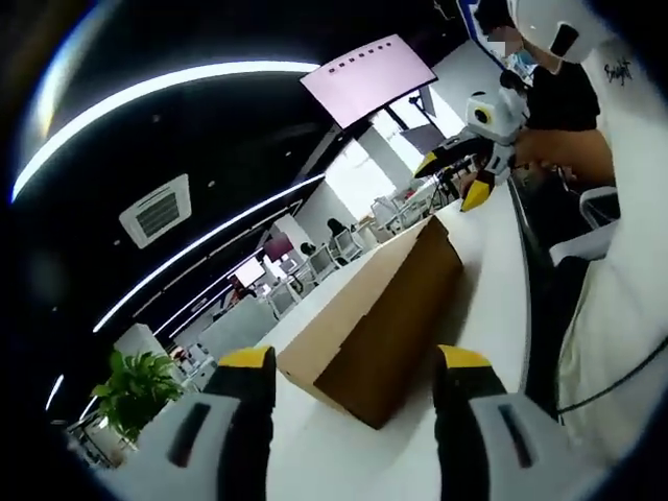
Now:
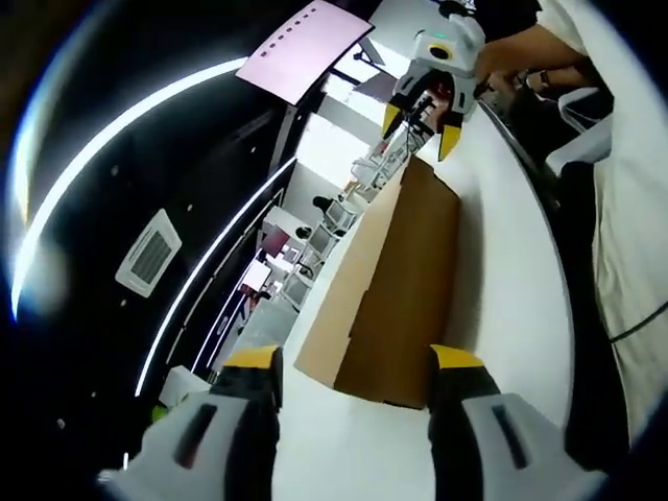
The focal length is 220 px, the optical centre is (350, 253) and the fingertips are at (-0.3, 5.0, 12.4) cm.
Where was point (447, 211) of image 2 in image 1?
[447, 274]
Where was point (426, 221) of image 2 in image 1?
[426, 278]
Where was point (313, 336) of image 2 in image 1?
[296, 346]
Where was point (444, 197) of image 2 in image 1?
[449, 261]
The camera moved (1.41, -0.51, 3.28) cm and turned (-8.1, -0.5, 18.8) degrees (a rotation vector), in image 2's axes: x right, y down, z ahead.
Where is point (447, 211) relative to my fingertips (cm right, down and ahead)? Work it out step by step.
In image 1: (447, 274)
Lens distortion: small
With the camera's turn undone = (447, 274) rotated by (8.1, 0.5, -18.8) degrees = (446, 210)
Shift in x = 446 − 447 = -1 px, too small to triangulate
Estimated depth ≈ 27.0 cm
Right of the camera ≈ 12.9 cm
Down from the camera ≈ -5.6 cm
From the fingertips = (right, down, depth) − fingertips = (12.9, -5.6, 27.0) − (-0.3, 5.0, 12.4) = (13.2, -10.6, 14.6) cm
Is that point where the fingertips would close? no
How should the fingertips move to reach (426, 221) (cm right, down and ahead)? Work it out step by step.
In image 1: (426, 278)
Lens distortion: small
With the camera's turn undone = (426, 278) rotated by (8.1, 0.5, -18.8) degrees = (427, 221)
Shift in x = 427 − 426 = 1 px, too small to triangulate
Estimated depth ≈ 24.0 cm
Right of the camera ≈ 8.7 cm
Down from the camera ≈ -3.6 cm
From the fingertips = (right, down, depth) − fingertips = (8.7, -3.6, 24.0) − (-0.3, 5.0, 12.4) = (9.0, -8.6, 11.6) cm
Is that point where the fingertips would close? no
